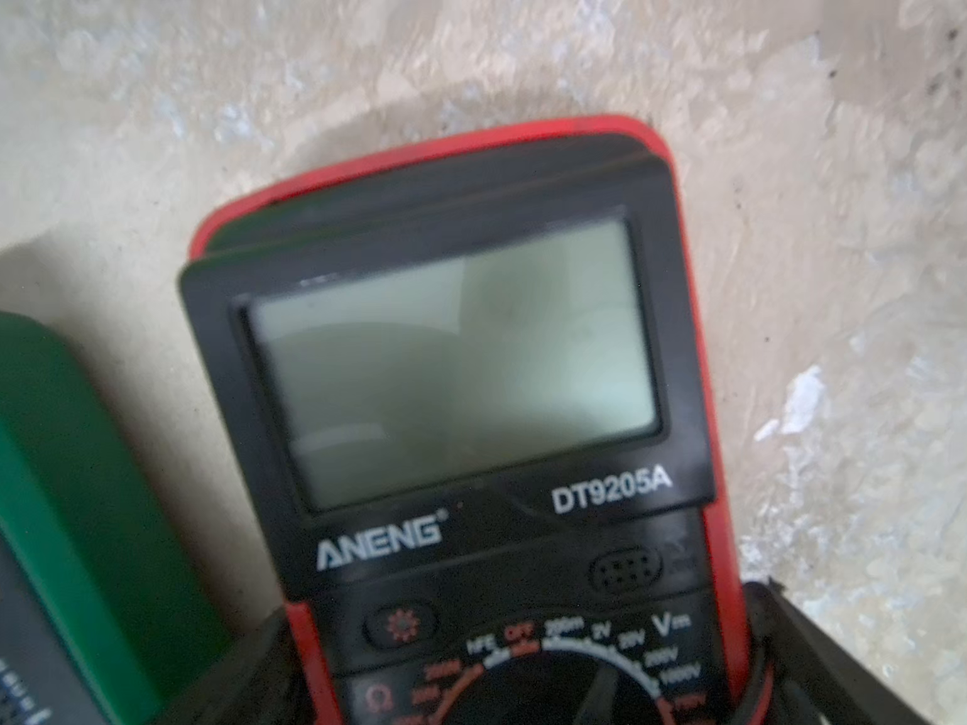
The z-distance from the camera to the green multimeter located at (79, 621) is 8 centimetres.
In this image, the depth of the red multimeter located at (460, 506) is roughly 7 centimetres.
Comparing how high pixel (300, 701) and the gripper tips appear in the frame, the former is lower.
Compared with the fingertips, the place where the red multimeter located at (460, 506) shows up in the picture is higher.
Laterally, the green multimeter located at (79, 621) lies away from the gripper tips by 9 centimetres left.
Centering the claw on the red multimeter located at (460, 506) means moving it 1 centimetre left and 4 centimetres up.
